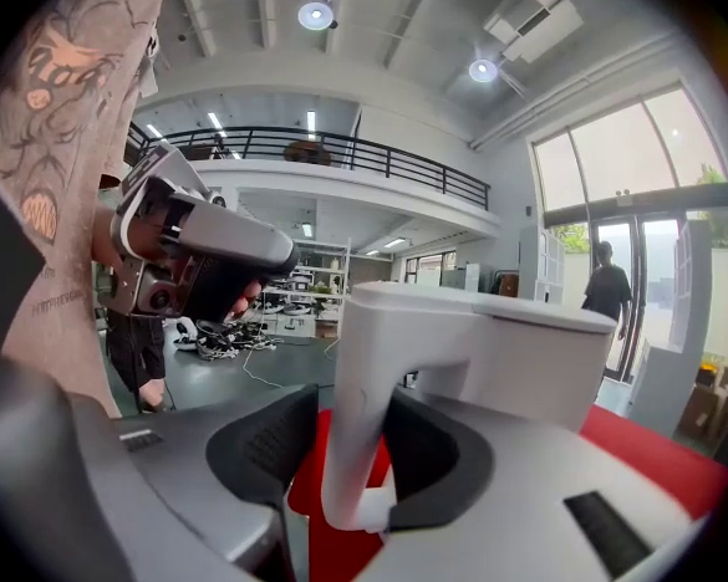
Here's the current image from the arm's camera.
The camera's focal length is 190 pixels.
Query: Is the point at column 340, row 219 more in the foreground than the point at column 268, row 189? Return JSON.
Result: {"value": false}
Query: More than 2 m between the camera and the point at column 490, row 202? Return JSON.
Result: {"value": true}
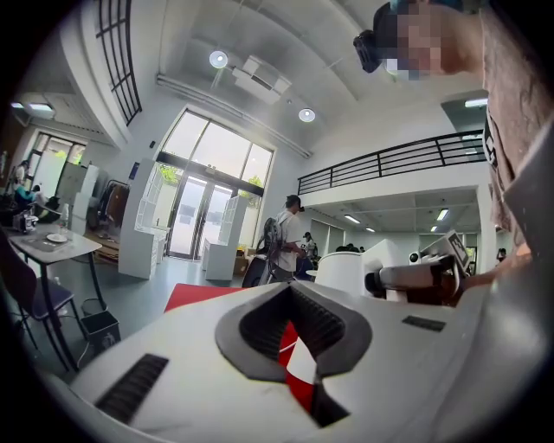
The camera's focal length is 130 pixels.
Query: Is the point at column 224, row 279 more in the foreground than the point at column 238, row 253? Return JSON.
Result: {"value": true}
Query: More than 11 m between the camera and the point at column 317, row 212? Return JSON.
Result: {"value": false}
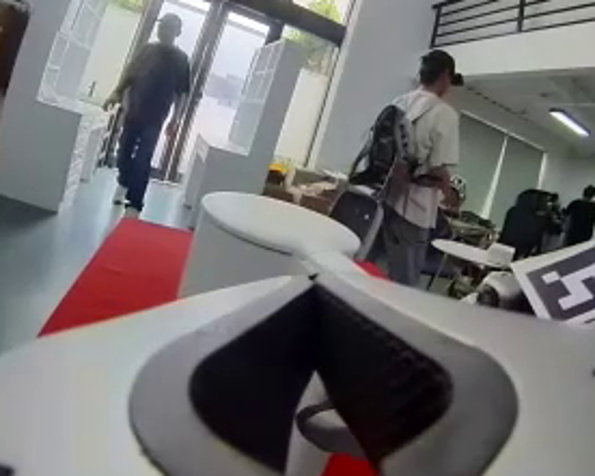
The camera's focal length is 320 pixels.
Query: Is the point at column 509, row 132 more in the foreground than the point at column 91, row 164? Return JSON.
Result: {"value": false}
Query: More than 6 m between the camera and the point at column 289, row 169? Return JSON.
Result: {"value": false}
